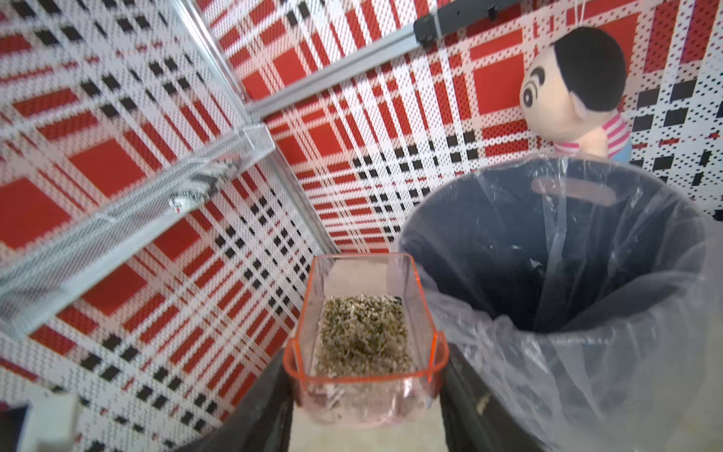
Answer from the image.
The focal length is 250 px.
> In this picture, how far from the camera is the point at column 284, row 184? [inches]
approx. 27.6 in
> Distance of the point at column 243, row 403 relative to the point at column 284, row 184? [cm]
approx. 67.7 cm
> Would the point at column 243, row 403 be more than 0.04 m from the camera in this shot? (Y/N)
Y
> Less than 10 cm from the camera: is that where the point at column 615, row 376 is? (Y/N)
N
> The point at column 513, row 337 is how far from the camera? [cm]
approx. 16.8 cm
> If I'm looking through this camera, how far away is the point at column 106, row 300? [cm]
approx. 40.7 cm
